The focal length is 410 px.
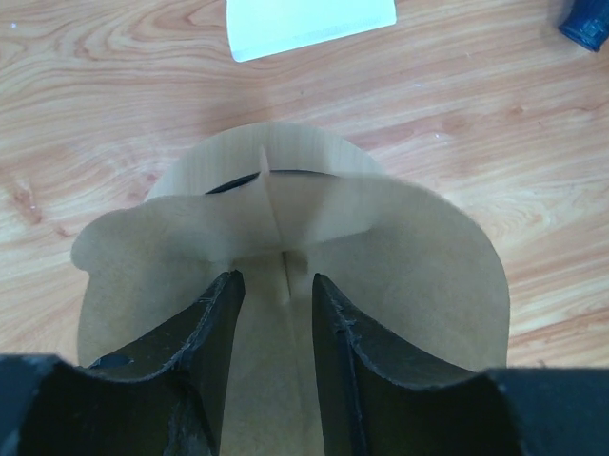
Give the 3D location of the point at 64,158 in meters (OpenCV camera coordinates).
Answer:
(-0.168, -0.049, 0.276)

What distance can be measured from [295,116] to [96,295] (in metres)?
0.195

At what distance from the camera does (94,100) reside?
27.0cm

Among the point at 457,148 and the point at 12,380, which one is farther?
the point at 457,148

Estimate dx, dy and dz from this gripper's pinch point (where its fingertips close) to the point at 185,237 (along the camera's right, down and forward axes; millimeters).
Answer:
(-34, -15, 7)

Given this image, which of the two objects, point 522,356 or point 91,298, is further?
point 522,356

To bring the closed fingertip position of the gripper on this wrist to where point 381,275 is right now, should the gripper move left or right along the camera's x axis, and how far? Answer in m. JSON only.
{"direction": "right", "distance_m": 0.041}

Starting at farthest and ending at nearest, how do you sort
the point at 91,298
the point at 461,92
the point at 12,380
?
1. the point at 461,92
2. the point at 91,298
3. the point at 12,380

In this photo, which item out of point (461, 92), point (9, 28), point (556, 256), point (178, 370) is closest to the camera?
point (178, 370)

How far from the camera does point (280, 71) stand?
0.285m

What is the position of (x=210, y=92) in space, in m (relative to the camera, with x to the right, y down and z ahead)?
(-0.065, -0.094, 0.281)

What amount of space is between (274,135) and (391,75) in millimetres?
173

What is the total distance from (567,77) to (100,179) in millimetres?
351

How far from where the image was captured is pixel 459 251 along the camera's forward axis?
0.159m

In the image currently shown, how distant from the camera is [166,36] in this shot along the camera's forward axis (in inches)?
10.52

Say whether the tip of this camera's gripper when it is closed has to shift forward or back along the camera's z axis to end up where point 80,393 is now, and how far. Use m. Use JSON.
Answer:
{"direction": "back", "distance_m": 0.114}

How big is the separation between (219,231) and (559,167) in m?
0.299

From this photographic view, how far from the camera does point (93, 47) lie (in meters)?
0.262

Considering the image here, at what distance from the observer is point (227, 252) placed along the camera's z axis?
0.538ft

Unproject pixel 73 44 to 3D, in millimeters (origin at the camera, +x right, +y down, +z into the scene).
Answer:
(-151, -121, 259)

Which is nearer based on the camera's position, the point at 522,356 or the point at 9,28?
the point at 9,28

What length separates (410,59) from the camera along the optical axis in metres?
0.297

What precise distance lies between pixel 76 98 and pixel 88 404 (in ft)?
0.942

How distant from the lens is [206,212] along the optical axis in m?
0.153

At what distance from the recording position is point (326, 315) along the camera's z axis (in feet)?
0.354

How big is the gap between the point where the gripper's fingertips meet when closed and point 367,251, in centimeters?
4.0

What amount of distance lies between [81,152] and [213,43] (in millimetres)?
119
